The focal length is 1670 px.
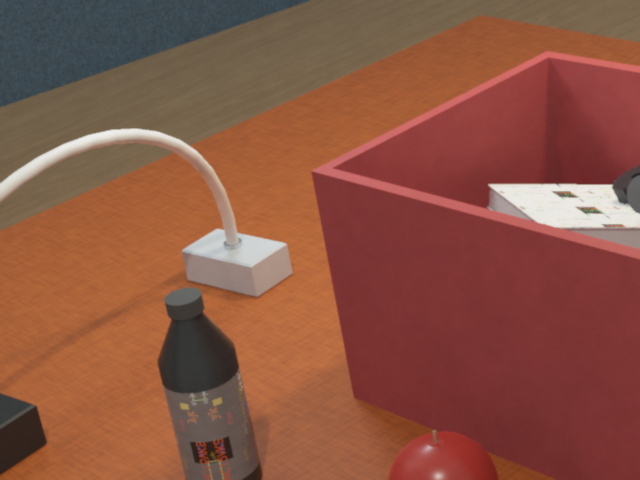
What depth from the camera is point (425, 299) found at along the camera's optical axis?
1.34 meters

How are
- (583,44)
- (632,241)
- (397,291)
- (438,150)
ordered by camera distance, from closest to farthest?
(632,241) → (397,291) → (438,150) → (583,44)

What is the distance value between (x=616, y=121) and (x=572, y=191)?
108 mm

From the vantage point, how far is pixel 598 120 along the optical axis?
4.994ft

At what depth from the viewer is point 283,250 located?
1707 millimetres

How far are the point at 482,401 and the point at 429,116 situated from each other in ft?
0.87

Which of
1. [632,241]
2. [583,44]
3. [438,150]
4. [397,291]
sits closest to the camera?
[632,241]

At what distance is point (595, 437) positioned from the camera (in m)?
1.25

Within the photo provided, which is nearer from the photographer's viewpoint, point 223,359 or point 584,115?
point 223,359

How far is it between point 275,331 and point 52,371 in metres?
0.22

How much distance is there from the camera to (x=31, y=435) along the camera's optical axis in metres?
1.48

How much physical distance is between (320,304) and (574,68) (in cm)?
34.6

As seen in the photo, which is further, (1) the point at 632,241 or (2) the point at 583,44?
(2) the point at 583,44

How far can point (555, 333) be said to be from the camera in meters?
1.24

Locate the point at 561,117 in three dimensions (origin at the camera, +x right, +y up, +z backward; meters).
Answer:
(0.225, 0.114, -1.556)

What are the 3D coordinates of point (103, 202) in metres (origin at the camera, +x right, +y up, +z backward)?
(-0.259, 0.045, -1.995)

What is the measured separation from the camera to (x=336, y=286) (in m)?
1.43

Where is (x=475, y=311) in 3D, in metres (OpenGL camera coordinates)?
(0.121, -0.056, -1.298)

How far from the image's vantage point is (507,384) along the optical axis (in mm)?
1305

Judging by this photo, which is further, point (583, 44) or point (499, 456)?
point (583, 44)

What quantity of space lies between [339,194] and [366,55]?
3417 millimetres

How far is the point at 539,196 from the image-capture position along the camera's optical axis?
140.6 centimetres

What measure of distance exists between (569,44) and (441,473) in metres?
1.12
